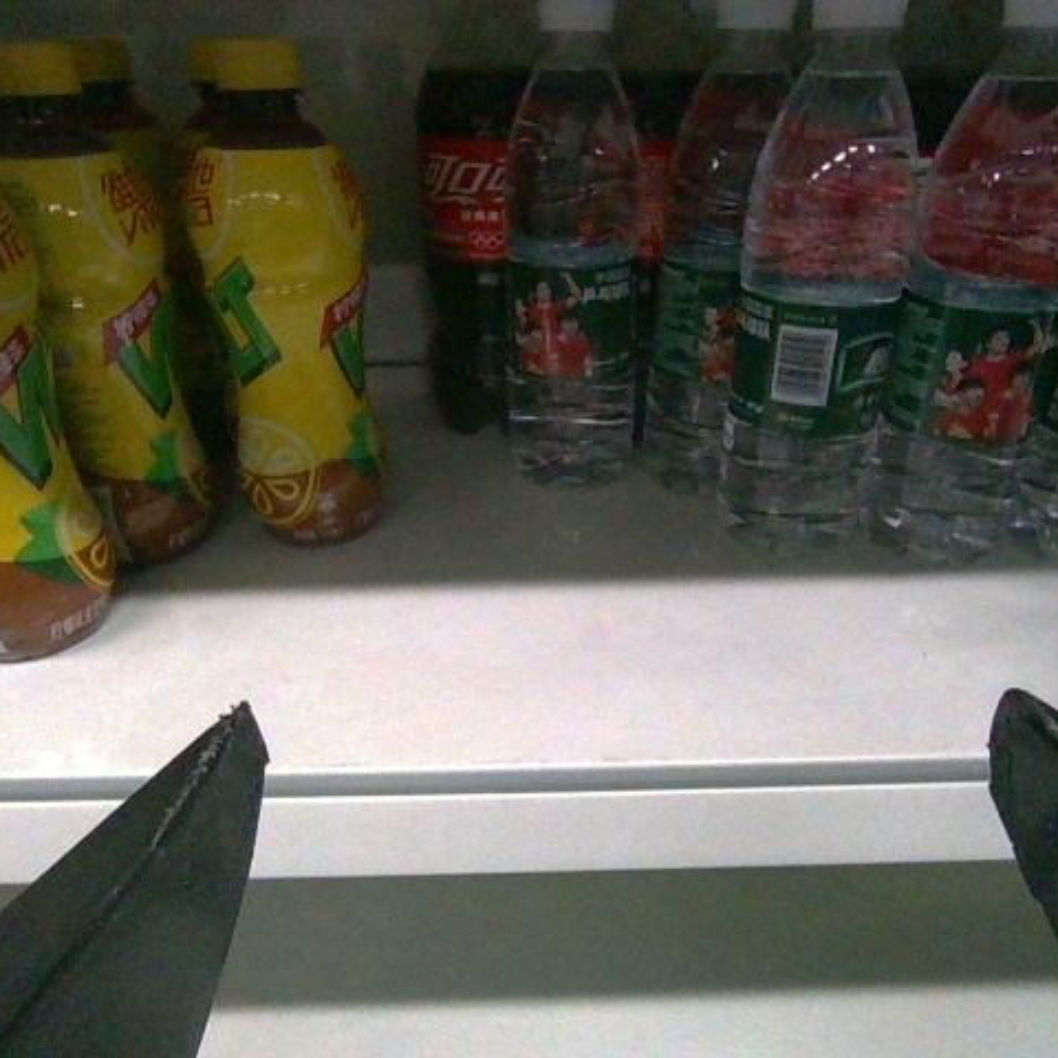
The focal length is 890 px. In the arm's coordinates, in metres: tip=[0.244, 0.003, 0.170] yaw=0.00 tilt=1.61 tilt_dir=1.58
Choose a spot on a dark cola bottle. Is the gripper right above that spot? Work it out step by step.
Dark cola bottle: at (461, 245)
Spot straight below the gripper: below the image
Gap right in the image ≈ -0.052 m
Gap up in the image ≈ 0.398 m
Image right, in the arm's axes = (cos(yaw), sin(yaw)) = (cos(0.00), sin(0.00)) = (1.000, 0.000)
Image up, in the arm's axes = (-sin(yaw), cos(yaw)) = (0.000, 1.000)
Move = gap right * image right + gap up * image up = -0.052 * (1.000, 0.000) + 0.398 * (0.000, 1.000) = (-0.052, 0.398) m
New position = tip + move = (0.244, 0.003) + (-0.052, 0.398) = (0.192, 0.401) m
Length of the move = sqrt((-0.052)^2 + 0.398^2) = 0.401 m
Lined up (within 0.02 m)? 0.401 >= 0.02, so no
